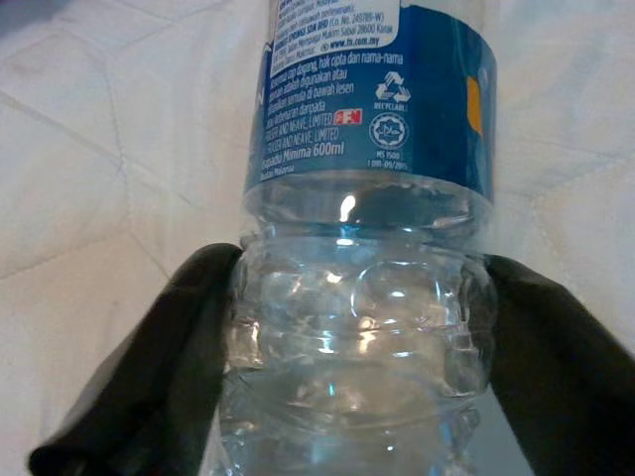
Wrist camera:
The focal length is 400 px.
Operator: From where the camera sits, does the point at (x=485, y=76) lie nearer than the point at (x=126, y=343)?
A) Yes B) No
Robot: B
Operator: From where the camera sits, does the point at (x=347, y=108) lie nearer than the point at (x=561, y=83)?
A) No B) Yes
Robot: B
Operator: From where the camera sits, does the point at (x=619, y=65) lie nearer than the point at (x=402, y=50)?
A) Yes B) No
Robot: B
Operator: Compute the depth of the point at (x=308, y=111) in camera coordinates.
A) 2.5 centimeters B) 1.4 centimeters C) 8.0 centimeters D) 4.4 centimeters
Robot: C
Operator: Now find how far the point at (x=561, y=83) is from the point at (x=485, y=76).
A) 2.9 centimeters B) 1.5 centimeters C) 0.8 centimeters D) 5.6 centimeters
Robot: D
